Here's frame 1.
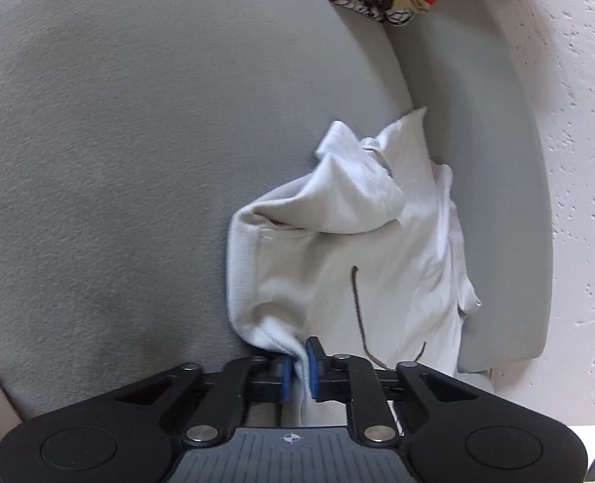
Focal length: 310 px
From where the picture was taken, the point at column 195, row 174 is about 11.6 centimetres away.
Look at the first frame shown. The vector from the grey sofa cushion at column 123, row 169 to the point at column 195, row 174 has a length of 3.2 centimetres.
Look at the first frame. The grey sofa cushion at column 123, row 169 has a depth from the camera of 9.1 centimetres.
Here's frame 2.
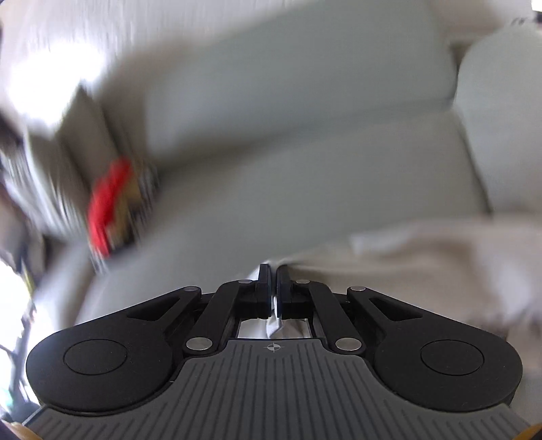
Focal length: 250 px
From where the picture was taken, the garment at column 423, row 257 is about 23.1 centimetres away.
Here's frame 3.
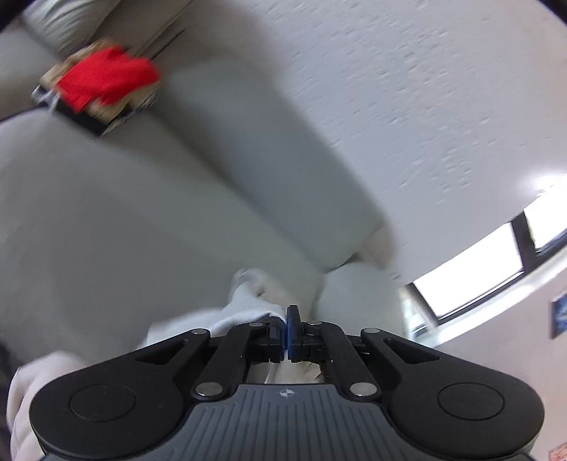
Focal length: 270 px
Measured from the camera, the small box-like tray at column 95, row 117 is 38.1 centimetres away.
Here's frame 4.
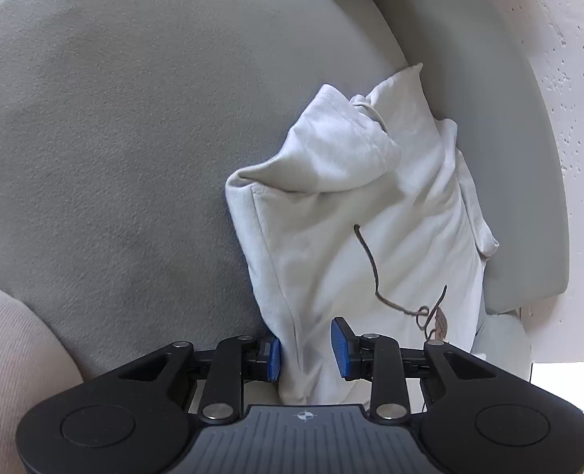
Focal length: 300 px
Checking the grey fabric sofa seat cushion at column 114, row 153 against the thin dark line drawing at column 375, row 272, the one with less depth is the grey fabric sofa seat cushion.
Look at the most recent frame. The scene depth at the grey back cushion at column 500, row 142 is 44.2 centimetres.
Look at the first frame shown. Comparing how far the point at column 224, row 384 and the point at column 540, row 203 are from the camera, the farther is the point at column 540, row 203.
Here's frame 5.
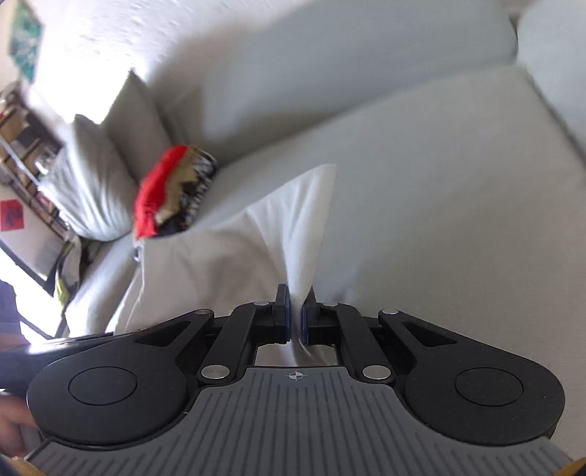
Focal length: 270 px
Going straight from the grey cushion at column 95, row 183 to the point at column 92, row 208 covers 17.5 centimetres.
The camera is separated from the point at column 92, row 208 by 81.0 centimetres.
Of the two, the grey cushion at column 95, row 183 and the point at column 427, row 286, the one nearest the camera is the point at column 427, row 286.
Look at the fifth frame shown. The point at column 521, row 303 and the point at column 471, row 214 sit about 8.9 centimetres from each other.
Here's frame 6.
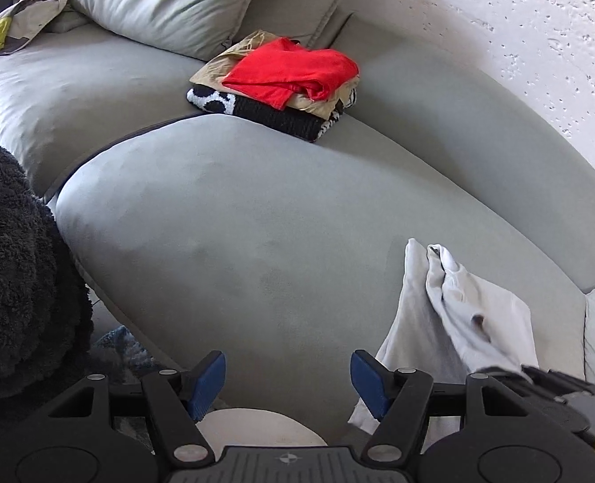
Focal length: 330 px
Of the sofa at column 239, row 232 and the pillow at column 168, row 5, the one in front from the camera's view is the sofa.
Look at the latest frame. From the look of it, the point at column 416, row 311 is 29.8 centimetres from the camera.
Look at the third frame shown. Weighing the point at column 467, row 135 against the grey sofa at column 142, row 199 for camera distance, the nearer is the grey sofa at column 142, row 199.
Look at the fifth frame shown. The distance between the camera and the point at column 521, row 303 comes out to 11.7 centimetres.
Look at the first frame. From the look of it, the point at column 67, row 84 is 7.1 centimetres from the camera.
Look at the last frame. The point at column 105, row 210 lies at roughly 29.3 centimetres from the camera.
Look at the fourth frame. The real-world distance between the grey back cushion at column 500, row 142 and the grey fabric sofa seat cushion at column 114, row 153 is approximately 60.0 centimetres.
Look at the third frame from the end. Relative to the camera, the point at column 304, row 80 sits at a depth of 21.1 centimetres.
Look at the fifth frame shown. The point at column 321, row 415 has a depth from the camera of 4.5 centimetres.
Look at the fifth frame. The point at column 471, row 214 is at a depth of 18.6 centimetres.
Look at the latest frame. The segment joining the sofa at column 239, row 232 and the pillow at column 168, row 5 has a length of 68.8 centimetres.
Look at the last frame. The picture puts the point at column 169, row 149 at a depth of 38.1 centimetres.
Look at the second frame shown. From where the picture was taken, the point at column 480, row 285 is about 17.4 centimetres away.
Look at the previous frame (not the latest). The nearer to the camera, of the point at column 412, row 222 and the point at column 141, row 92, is the point at column 412, row 222.
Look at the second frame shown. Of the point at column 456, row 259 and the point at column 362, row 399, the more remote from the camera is the point at column 456, row 259.
